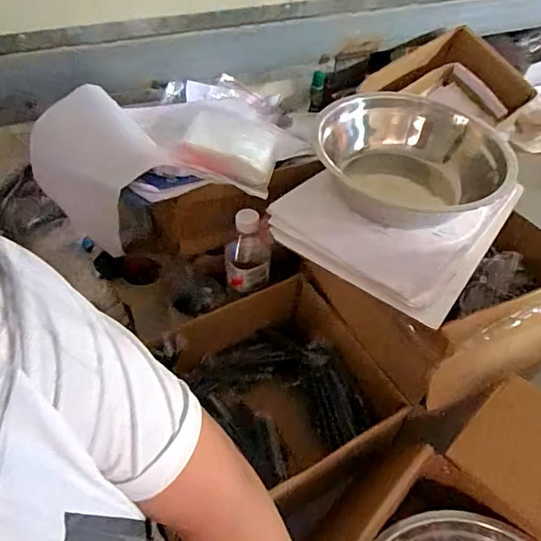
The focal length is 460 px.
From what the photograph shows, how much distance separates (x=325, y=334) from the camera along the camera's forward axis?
0.665 m

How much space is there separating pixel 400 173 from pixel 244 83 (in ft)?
1.137

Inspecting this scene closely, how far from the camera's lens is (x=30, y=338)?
9.65 inches

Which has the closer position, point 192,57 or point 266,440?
point 266,440

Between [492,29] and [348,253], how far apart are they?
2.502 feet

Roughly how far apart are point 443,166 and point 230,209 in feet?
1.015

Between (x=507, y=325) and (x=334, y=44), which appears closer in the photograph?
(x=507, y=325)

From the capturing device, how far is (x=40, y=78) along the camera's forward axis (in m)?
0.755

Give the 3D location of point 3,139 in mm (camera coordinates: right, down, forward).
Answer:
(-452, -222, 781)

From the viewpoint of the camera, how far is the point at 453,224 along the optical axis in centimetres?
57.6

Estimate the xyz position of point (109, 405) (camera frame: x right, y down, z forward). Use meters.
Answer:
(-0.097, 0.082, 0.279)

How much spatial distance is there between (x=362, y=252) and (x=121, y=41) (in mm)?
529

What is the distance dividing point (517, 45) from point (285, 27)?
0.707 meters

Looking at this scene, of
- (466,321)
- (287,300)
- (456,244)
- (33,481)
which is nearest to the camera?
(33,481)

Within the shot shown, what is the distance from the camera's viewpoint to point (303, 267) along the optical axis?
0.702m

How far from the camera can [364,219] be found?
586 mm

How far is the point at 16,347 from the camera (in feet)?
0.781

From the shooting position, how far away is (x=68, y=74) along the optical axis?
2.510 ft

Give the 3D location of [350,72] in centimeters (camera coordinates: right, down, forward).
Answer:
(15.8, -39.2, 91.2)

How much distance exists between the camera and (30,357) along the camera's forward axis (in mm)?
242

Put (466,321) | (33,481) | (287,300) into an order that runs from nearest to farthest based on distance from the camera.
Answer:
(33,481), (466,321), (287,300)

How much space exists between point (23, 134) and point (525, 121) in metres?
1.133

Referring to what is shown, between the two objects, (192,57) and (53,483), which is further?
(192,57)
